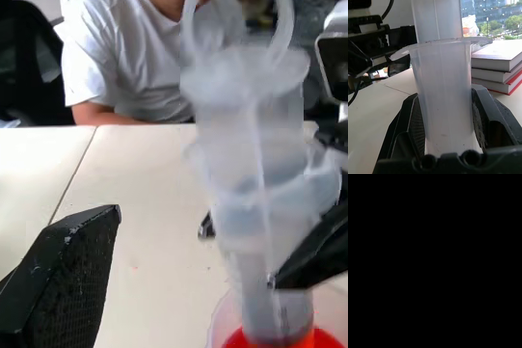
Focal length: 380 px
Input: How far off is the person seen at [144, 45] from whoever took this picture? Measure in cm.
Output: About 92.7 centimeters
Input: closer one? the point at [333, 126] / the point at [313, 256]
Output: The point at [313, 256]
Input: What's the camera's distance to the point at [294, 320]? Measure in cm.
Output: About 16.7 centimeters
